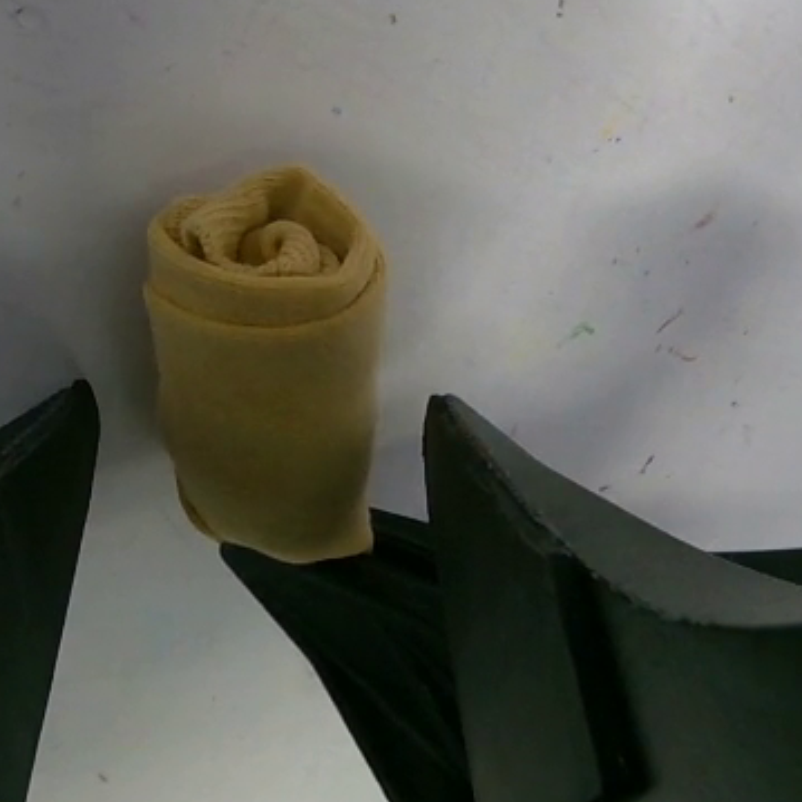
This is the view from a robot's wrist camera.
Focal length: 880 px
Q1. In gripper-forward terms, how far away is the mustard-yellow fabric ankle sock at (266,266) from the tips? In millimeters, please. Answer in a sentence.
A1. In the gripper's forward direction, the gap from the tips to the mustard-yellow fabric ankle sock at (266,266) measures 7 millimeters.

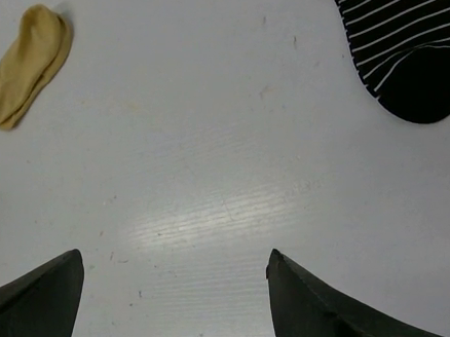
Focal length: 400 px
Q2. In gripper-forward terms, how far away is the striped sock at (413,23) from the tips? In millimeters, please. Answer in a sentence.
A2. In the gripper's forward direction, the gap from the tips to the striped sock at (413,23) measures 210 millimeters.

